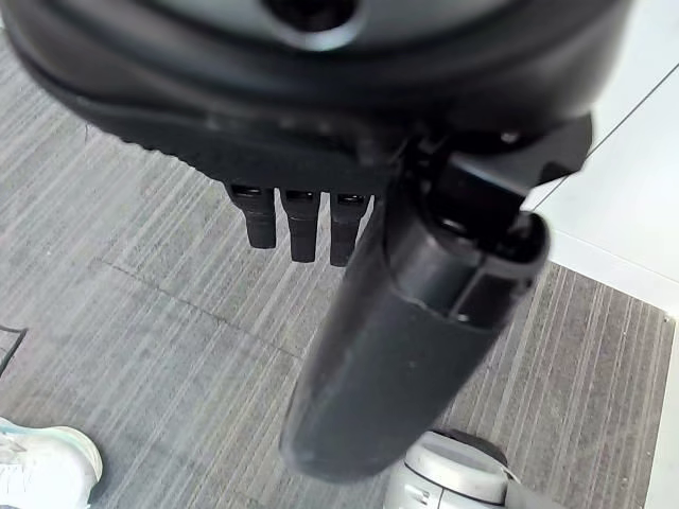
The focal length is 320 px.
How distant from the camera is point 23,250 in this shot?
0.666 meters

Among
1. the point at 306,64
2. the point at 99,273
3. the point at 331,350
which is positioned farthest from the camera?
the point at 99,273

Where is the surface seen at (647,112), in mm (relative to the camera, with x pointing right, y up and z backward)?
(351, 182, -381)

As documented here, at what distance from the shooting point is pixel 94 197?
718 mm

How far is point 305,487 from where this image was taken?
0.534 metres

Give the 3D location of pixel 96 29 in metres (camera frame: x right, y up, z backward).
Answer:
(-0.035, 0.032, -0.043)

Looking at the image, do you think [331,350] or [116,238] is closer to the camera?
[331,350]

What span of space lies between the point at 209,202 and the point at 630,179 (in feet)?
2.524

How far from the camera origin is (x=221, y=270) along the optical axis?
666mm

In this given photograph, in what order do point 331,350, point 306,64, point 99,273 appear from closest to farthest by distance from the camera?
point 306,64 < point 331,350 < point 99,273

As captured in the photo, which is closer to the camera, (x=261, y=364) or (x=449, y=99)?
(x=449, y=99)

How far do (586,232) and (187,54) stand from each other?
71.0cm

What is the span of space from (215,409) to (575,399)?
65.5 cm

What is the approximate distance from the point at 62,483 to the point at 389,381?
2.340ft

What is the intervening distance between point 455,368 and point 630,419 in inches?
30.13

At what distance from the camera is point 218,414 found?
56.8 cm

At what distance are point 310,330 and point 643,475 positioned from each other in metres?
0.644

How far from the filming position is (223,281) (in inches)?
25.92

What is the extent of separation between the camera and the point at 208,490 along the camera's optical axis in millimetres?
523

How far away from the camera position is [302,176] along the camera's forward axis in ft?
0.239

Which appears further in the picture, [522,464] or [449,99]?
[522,464]

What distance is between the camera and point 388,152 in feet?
0.190

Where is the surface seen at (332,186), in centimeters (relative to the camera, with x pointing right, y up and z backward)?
(-0.5, 1.9, -7.6)
